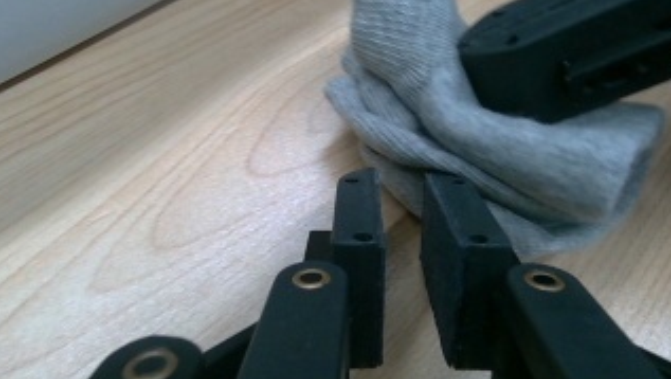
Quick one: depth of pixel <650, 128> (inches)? 3.5in
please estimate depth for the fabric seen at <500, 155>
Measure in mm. 89mm
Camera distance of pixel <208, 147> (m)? 0.126m
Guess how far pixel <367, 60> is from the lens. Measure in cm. 9.5cm
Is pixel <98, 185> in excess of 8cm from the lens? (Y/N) Y
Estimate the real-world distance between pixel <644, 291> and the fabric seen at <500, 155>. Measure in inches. 2.3in
